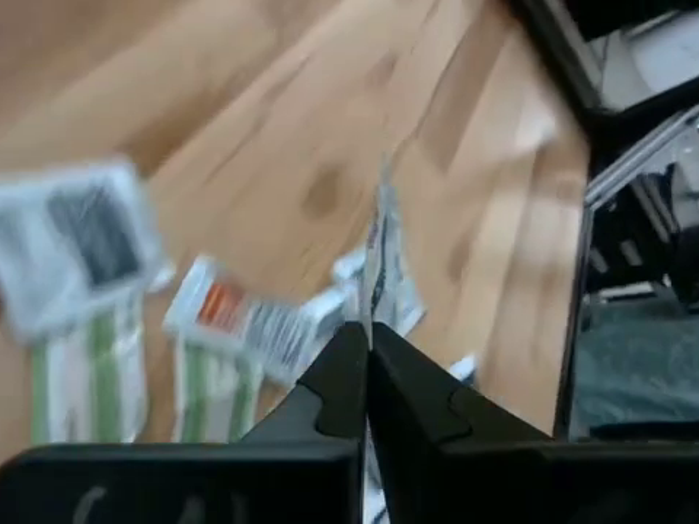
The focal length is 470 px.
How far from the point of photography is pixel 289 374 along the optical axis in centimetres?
20.0

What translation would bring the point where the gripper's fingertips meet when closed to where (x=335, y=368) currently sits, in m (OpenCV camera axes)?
(-0.007, -0.002, -0.031)

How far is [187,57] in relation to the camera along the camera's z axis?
0.680 ft

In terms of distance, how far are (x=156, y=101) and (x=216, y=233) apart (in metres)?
0.060

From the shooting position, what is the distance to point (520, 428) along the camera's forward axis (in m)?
0.062

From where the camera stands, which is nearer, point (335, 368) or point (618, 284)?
point (335, 368)

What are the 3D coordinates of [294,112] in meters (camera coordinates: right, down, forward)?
(-0.029, -0.078, 0.247)

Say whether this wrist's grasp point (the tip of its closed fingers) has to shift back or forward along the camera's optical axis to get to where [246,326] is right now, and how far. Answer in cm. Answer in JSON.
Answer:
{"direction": "forward", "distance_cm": 8.2}

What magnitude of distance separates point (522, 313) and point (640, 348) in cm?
205.1

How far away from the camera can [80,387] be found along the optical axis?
14.3 cm

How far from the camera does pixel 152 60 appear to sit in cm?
19.4

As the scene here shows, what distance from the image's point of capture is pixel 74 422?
13.9 centimetres

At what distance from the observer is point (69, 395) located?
140 millimetres

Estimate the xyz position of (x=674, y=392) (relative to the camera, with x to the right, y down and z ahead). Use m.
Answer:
(1.263, 0.507, 1.880)

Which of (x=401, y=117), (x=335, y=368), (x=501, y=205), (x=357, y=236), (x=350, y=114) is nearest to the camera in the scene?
(x=335, y=368)

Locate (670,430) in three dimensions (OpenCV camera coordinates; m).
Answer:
(1.200, 0.630, 1.807)

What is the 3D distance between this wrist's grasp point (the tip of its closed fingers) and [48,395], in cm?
10.1

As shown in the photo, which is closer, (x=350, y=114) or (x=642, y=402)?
(x=350, y=114)

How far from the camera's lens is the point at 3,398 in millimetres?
131

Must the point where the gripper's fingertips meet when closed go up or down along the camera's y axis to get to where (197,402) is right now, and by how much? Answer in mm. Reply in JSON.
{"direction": "down", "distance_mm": 31}

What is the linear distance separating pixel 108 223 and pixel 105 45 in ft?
0.246

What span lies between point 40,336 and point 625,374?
2318 millimetres

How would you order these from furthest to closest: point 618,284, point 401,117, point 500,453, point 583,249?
point 618,284 > point 583,249 > point 401,117 > point 500,453

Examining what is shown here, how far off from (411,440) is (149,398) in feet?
0.392

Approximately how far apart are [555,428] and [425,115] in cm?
24.7

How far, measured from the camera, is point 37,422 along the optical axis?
133mm

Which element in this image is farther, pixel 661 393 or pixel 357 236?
pixel 661 393
